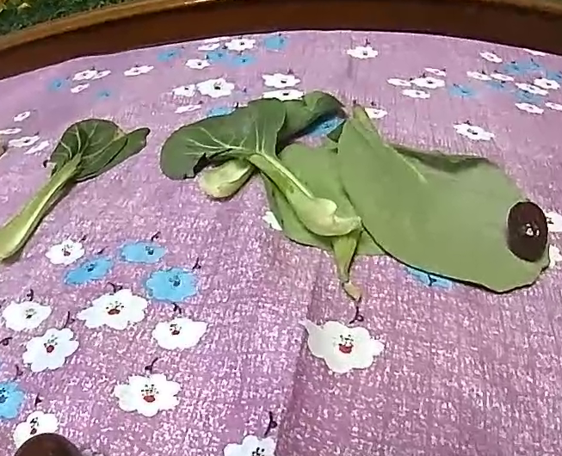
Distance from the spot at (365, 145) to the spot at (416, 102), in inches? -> The spot at (416, 102) and the spot at (365, 145) sit about 5.8 in from each other.
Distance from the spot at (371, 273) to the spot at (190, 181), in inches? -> The spot at (190, 181) and the spot at (371, 273) sit about 4.7 in from each other.
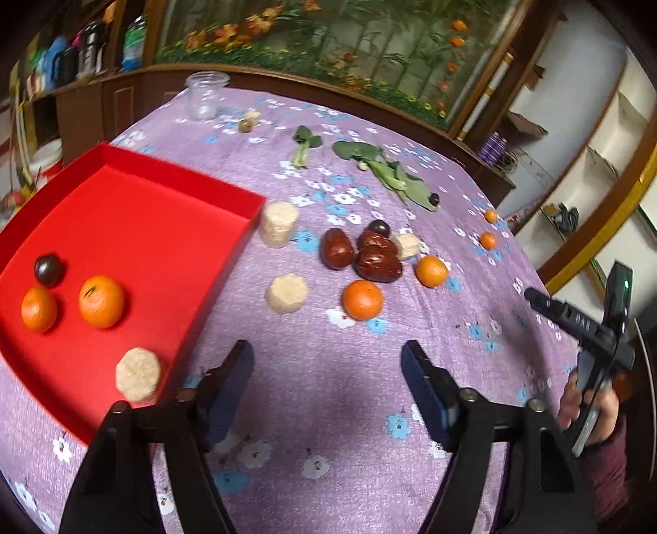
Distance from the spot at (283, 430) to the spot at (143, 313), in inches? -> The spot at (143, 313) and the spot at (283, 430) sit about 5.0 in from each other.
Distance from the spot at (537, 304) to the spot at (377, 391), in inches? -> The spot at (377, 391) and the spot at (537, 304) sit about 8.9 in from each other.
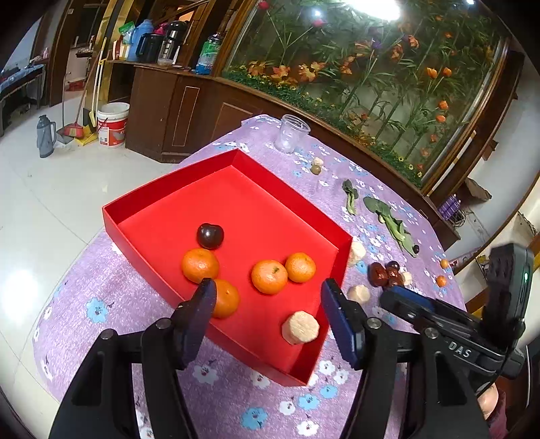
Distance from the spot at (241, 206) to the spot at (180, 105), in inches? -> The spot at (180, 105) and the spot at (241, 206) sit about 52.8 in from each other.
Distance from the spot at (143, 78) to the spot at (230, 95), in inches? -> The spot at (230, 95) and the spot at (143, 78) sit about 26.4 in from each other.
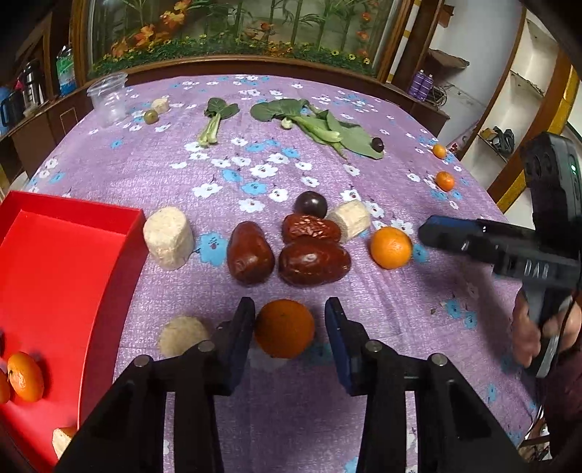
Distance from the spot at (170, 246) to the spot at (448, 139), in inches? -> The spot at (448, 139) and the spot at (170, 246) sit about 73.2 in from each other.
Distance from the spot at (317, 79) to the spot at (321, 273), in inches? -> The spot at (321, 273) and the spot at (317, 79) sit about 51.0 in from each other.
